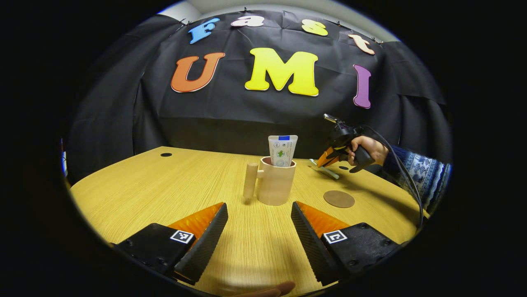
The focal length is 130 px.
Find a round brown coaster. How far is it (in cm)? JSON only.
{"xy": [339, 199], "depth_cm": 26.4}
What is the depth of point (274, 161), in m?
0.219
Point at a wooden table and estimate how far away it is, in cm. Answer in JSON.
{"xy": [156, 185], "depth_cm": 21.0}
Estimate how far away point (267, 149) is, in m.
0.567
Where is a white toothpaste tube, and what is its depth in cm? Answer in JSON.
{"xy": [282, 149], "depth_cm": 20.8}
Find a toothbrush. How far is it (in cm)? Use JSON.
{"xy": [328, 171], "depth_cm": 42.7}
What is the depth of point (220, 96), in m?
0.492
